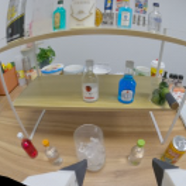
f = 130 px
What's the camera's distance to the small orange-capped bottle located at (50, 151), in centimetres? 28.0 cm from the camera.
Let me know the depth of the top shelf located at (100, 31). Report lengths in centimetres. Depth: 19.4 cm.
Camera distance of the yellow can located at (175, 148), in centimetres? About 22.7 cm from the camera.
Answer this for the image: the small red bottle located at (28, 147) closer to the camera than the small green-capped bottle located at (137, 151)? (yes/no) No.
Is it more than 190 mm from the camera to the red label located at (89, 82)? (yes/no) Yes.
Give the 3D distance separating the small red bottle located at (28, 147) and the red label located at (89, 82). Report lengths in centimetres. It comes to 26.0 cm.
